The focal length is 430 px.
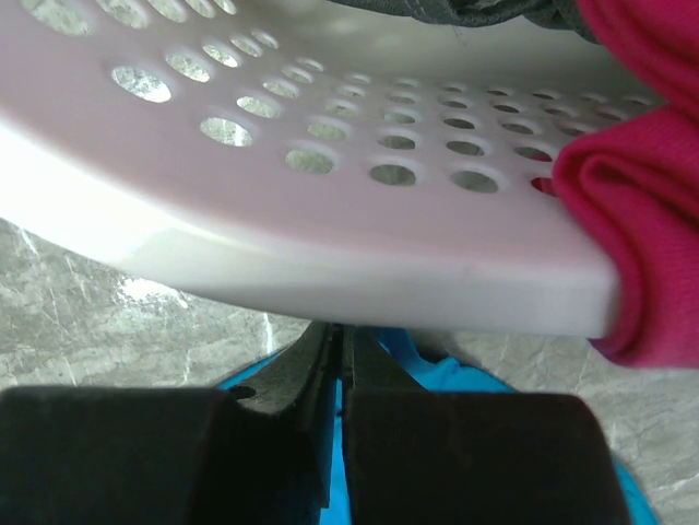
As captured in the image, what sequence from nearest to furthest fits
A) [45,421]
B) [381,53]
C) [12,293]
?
1. [45,421]
2. [381,53]
3. [12,293]

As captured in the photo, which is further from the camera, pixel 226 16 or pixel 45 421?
pixel 226 16

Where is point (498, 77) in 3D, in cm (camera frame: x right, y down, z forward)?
(3.6, -4.7, 11.0)

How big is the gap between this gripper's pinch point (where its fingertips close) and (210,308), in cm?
4.6

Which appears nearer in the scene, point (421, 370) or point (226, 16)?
point (226, 16)

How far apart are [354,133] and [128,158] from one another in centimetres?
3.6

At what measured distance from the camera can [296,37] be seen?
103 mm

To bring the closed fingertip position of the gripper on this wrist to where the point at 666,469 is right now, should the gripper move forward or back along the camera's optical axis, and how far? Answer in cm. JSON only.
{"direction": "forward", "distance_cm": 3.9}

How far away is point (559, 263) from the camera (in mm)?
45

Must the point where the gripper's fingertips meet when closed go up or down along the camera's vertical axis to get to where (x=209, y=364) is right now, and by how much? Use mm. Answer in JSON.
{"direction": "down", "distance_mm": 21}

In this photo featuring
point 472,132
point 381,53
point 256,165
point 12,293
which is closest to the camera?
point 256,165

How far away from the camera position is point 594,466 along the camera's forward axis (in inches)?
1.19

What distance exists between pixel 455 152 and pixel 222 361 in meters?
0.126

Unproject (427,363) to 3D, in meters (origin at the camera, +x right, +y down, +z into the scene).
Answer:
(0.025, 0.038, 0.158)

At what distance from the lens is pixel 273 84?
0.081 meters

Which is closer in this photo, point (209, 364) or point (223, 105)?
point (223, 105)

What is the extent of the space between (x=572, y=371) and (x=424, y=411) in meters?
0.155

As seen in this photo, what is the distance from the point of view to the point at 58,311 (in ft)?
0.492

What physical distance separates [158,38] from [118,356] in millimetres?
131

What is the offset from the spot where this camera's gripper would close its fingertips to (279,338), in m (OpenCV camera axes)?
(-0.023, 0.010, 0.006)

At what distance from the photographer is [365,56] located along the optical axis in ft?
0.354

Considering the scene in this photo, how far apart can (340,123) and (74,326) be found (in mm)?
136

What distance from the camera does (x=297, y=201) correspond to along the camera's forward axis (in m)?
0.049

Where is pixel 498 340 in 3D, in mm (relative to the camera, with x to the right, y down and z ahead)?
(51, 29, 156)

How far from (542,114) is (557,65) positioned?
2.9 centimetres

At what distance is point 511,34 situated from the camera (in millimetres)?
105

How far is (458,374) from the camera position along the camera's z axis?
0.159 metres
